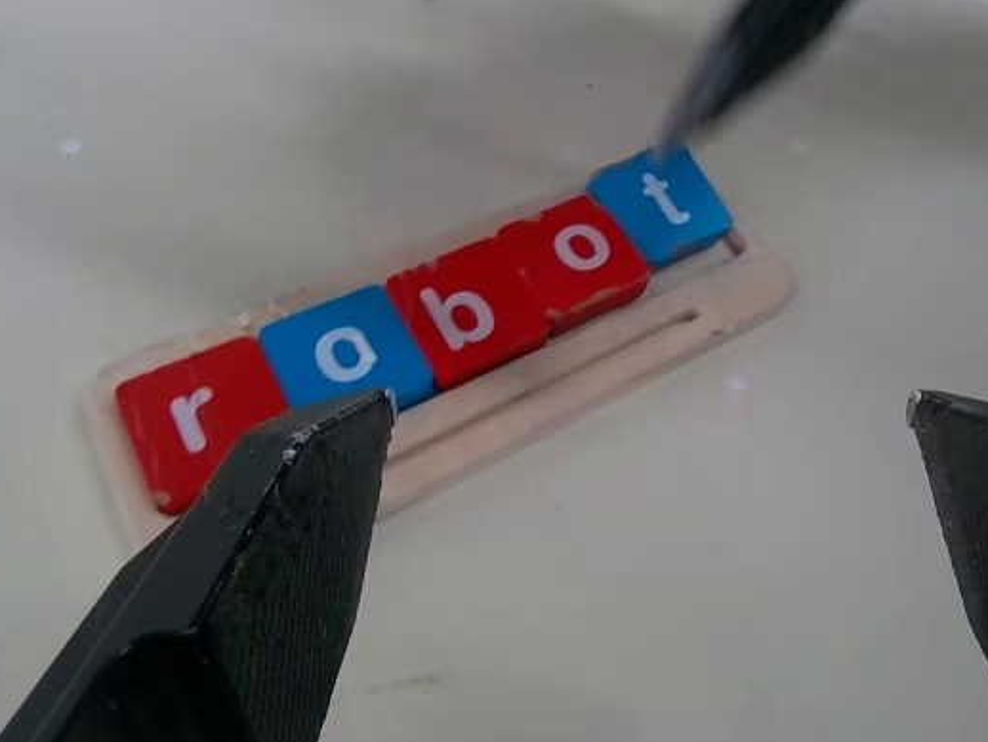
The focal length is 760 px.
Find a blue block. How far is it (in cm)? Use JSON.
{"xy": [349, 344], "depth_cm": 17.4}
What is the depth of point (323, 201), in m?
0.199
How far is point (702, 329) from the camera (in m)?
0.201
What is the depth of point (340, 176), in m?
0.204
